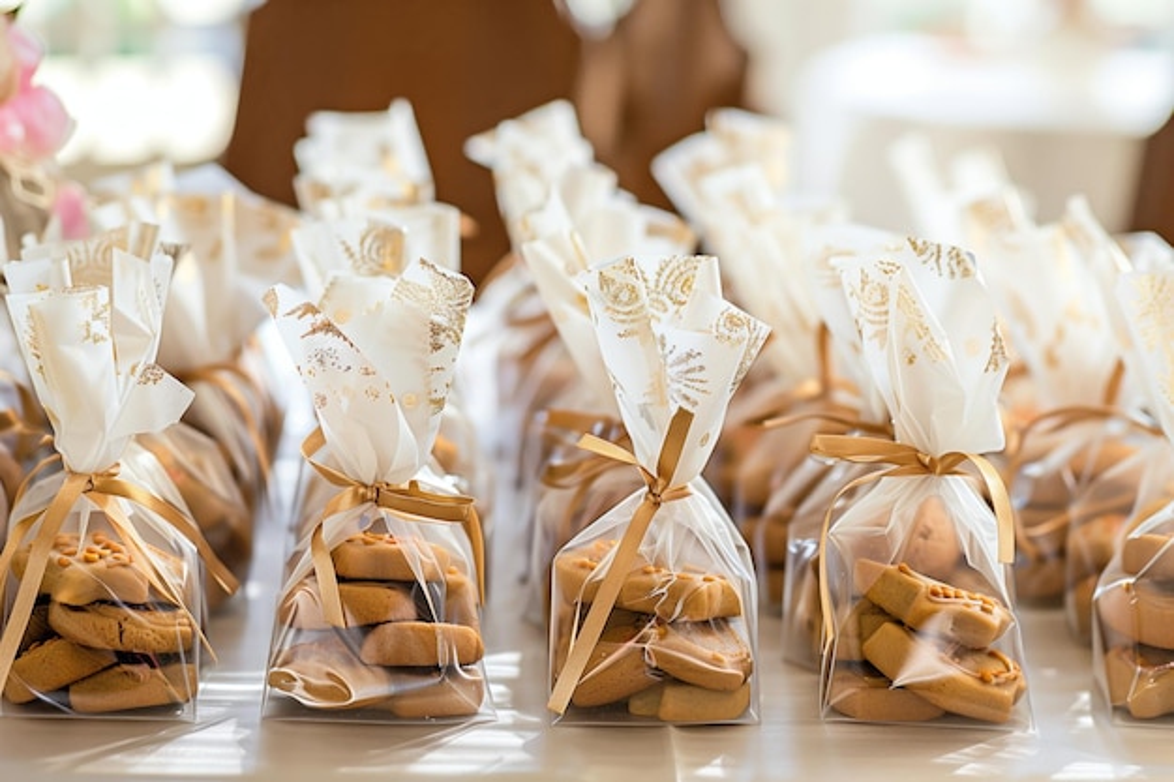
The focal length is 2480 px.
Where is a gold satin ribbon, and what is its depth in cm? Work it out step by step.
Location: (625, 548)
Opposite edges: (561, 713), (677, 409)
Apparent size = √((677 − 561)² + (713 − 409)²) = 325 px
Physical size ≈ 14.0 cm
Distance from the camera = focal length × physical size / apparent size = 2480 × 14.0 / 325 = 106.8 cm
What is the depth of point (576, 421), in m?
1.220
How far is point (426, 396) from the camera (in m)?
1.070
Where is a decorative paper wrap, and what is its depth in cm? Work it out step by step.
Location: (921, 509)
Opposite edges: (921, 719), (925, 242)
Apparent size = √((925 − 921)² + (719 − 242)²) = 477 px
Physical size ≈ 21.0 cm
Distance from the camera = focal length × physical size / apparent size = 2480 × 21.0 / 477 = 109.2 cm
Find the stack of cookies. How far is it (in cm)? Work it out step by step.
Location: (385, 632)
Opposite edges: (274, 651), (479, 621)
Apparent size = √((479 − 274)² + (651 − 621)²) = 207 px
Physical size ≈ 8.8 cm
Distance from the camera = focal length × physical size / apparent size = 2480 × 8.8 / 207 = 105.4 cm
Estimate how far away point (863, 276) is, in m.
1.108
